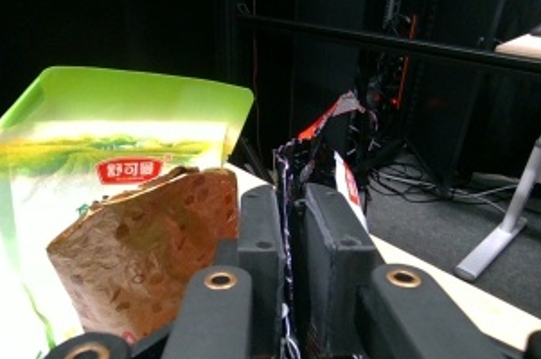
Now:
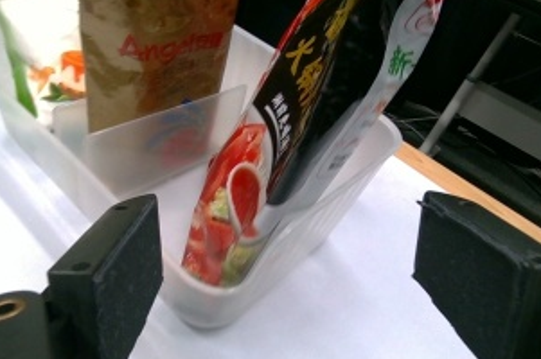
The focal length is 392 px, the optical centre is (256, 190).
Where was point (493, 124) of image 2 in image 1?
out of view
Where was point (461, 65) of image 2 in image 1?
[525, 128]
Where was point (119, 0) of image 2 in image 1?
[107, 309]
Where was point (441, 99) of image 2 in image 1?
[515, 166]
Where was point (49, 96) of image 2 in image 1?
hidden
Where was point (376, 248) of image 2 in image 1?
out of view
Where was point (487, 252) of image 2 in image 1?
on the gripper
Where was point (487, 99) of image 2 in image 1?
out of view
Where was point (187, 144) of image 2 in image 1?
out of view
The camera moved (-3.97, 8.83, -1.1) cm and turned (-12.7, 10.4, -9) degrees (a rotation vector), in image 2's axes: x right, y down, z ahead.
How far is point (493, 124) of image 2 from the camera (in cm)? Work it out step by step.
Same point in image 1: out of view, so can't triangulate
Depth by eye ~ 150.3 cm
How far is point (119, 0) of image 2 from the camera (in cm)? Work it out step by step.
Same point in image 1: (107, 309)
Lens distortion: small
With the camera's turn undone = (107, 309) rotated by (12.7, -10.4, 9) degrees = (15, 194)
Disparity in y = 194 - 0 = 194 px
Pixels from centre = 194 - 190 = 4 px
Depth = (focal length * move down - pixels from centre * move ahead) / disparity = (392 * 8.83 - 4 * (-1.1)) / 194 = (3461.36 - (-4.4)) / 194 = 3465.76 / 194 = 17.9 cm
